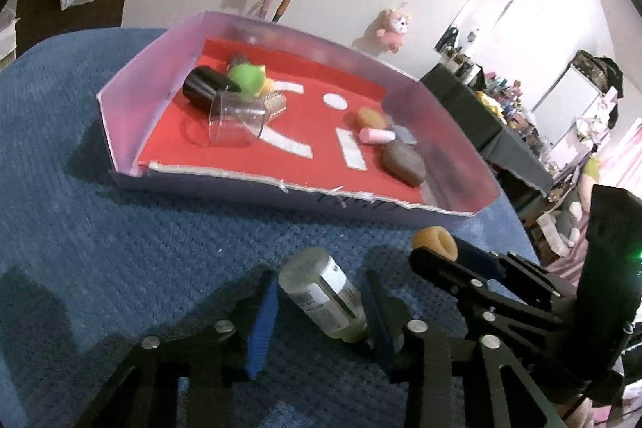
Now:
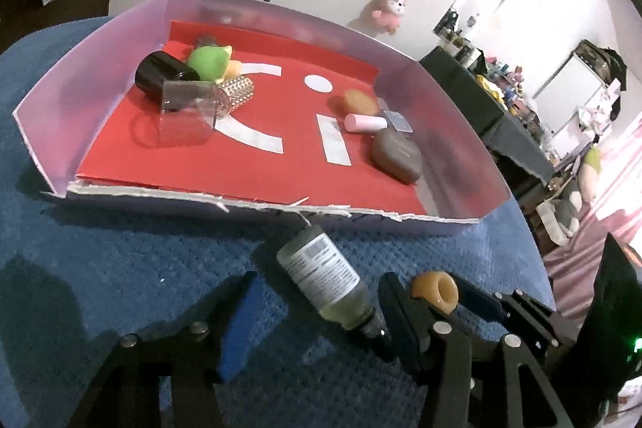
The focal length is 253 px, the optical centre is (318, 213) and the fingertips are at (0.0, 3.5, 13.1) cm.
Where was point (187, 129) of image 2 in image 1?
[235, 133]
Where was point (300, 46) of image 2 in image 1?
[317, 67]
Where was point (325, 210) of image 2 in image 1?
[355, 195]
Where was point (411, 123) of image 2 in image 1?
[415, 136]
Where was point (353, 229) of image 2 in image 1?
[371, 219]
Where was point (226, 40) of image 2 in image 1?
[256, 59]
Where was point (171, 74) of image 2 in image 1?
[215, 87]
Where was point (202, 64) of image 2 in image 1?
[243, 80]
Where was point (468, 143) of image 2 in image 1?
[464, 152]
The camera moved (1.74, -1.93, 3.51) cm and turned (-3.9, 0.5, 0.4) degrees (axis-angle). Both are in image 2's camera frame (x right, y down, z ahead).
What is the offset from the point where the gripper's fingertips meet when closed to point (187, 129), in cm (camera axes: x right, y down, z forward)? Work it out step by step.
Match in image 1: (235, 133)
Lens distortion: too large to triangulate
Estimated depth: about 13.2 cm
Right of the camera: about -7.9 cm
Down from the camera: about -5.1 cm
From the fingertips = (right, down, depth) - fingertips = (-7.9, -5.1, 13.2) - (0.0, 3.5, 13.1) = (-7.9, -8.6, 0.1) cm
Between the fingers? no
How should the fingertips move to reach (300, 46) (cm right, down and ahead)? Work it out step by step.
Match in image 1: (317, 67)
Lens distortion: too large to triangulate
Estimated depth: about 23.7 cm
Right of the camera: about -2.1 cm
Down from the camera: about -18.5 cm
From the fingertips = (right, down, depth) - fingertips = (-2.1, -18.5, 23.7) - (0.0, 3.5, 13.1) = (-2.1, -22.0, 10.6) cm
Between the fingers? no
